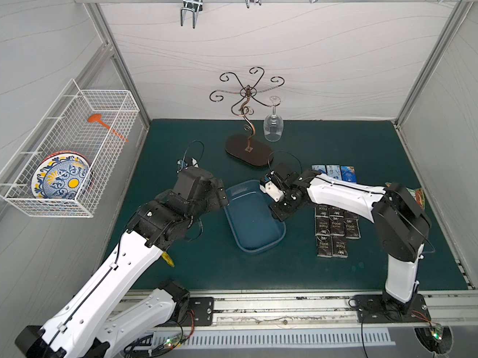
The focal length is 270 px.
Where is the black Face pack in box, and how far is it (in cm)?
(324, 246), 85.3 cm
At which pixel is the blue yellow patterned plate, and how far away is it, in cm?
(63, 175), 63.6 cm
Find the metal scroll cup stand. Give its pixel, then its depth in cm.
(241, 148), 110.6 cm
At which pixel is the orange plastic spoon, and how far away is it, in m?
(96, 117), 0.796 m
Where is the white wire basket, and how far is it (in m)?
(66, 165), 0.633 m
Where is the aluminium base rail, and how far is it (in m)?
(295, 307), 0.768 m
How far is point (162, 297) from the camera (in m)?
0.623
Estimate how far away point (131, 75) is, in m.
1.056
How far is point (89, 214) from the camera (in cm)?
59.5
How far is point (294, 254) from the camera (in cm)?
86.5
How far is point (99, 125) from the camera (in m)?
0.787
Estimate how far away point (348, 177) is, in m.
1.013
